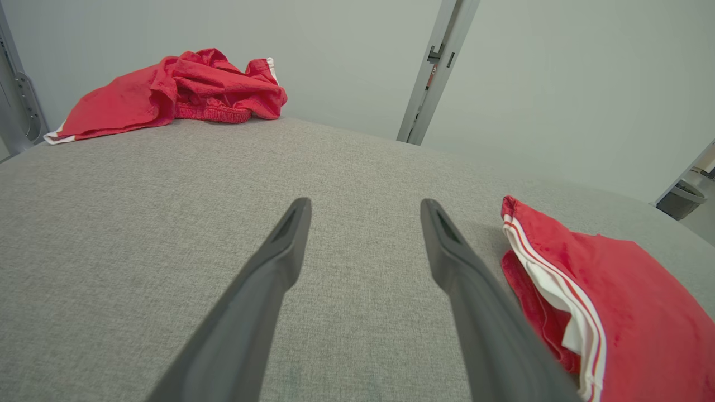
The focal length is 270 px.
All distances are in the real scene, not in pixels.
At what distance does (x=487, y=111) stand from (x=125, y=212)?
785 mm

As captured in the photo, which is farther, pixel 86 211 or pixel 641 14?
pixel 641 14

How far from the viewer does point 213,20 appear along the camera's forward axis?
0.589m

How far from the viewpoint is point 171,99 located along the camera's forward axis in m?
0.315

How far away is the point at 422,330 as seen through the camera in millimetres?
191

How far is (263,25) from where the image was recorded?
1.965 feet

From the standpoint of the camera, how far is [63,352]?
0.135 m

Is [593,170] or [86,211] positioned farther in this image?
[593,170]

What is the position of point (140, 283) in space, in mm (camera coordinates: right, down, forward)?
(-142, 61, 171)

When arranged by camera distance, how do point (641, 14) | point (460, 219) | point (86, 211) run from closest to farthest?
point (86, 211), point (460, 219), point (641, 14)

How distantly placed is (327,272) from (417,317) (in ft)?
0.246

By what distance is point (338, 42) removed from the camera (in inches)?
24.65

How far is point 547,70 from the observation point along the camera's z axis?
676mm

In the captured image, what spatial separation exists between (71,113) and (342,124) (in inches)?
21.05

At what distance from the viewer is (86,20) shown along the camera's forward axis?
57.1cm

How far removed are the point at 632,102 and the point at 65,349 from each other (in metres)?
1.153

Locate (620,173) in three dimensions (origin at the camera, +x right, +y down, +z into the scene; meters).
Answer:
(0.867, -0.057, 0.864)

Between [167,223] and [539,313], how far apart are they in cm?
31.0

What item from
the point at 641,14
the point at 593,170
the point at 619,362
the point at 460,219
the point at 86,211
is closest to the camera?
the point at 619,362

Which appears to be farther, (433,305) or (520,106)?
(520,106)

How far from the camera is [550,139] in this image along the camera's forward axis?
2.579 ft

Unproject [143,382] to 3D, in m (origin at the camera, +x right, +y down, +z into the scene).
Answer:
(-0.113, 0.101, 0.136)

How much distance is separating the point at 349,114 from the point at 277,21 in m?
0.267
